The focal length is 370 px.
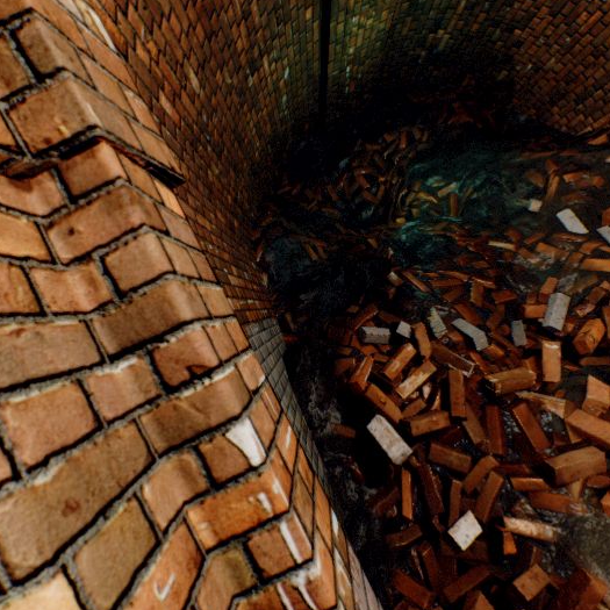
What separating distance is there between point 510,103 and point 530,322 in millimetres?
3790

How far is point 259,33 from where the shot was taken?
318 cm

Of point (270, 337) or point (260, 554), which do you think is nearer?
point (260, 554)

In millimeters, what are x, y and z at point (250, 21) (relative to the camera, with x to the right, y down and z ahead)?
(-431, -2242, 2968)

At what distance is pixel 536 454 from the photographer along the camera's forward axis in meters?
2.21

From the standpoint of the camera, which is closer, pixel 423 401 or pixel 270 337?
pixel 423 401

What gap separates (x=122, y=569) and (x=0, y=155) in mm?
610

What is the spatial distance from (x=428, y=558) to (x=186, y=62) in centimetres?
335

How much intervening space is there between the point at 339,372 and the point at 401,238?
5.99ft

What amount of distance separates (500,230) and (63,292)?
164 inches

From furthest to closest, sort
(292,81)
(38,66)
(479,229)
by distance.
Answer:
(292,81) → (479,229) → (38,66)

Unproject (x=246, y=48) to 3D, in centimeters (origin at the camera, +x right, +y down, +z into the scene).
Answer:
(-48, -213, 312)

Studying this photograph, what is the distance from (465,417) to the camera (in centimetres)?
234

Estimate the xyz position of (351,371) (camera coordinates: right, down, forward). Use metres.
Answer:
(0.36, 0.51, 2.87)

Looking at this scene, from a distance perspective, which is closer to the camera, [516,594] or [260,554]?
[260,554]

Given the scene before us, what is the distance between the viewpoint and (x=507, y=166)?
4.21m

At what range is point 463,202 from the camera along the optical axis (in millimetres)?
4509

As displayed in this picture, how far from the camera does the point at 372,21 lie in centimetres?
403

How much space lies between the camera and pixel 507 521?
1.98 meters

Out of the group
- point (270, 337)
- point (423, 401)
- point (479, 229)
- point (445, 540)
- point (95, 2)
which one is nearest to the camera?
point (95, 2)

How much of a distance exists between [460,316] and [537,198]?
6.78 feet

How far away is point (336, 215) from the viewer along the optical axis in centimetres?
565

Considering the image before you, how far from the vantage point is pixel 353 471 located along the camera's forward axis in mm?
2794
